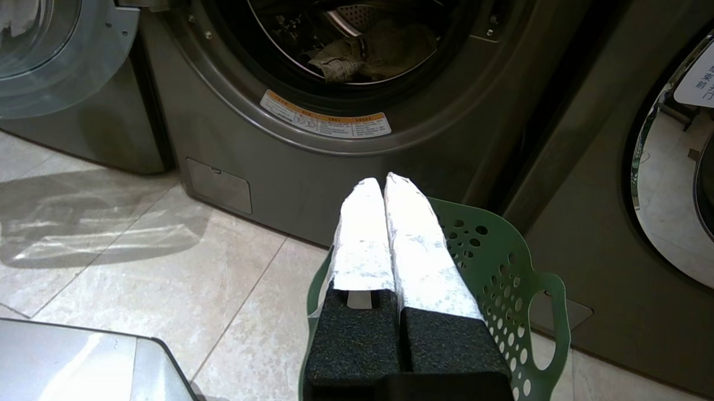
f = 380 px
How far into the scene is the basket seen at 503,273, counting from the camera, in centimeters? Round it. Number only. 62
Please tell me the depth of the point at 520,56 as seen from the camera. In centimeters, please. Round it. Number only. 50
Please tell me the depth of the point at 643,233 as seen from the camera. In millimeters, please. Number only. 571
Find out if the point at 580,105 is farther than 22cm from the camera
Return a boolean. True
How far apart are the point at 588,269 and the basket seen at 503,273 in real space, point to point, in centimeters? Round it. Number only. 17
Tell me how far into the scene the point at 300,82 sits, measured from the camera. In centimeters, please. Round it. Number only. 72
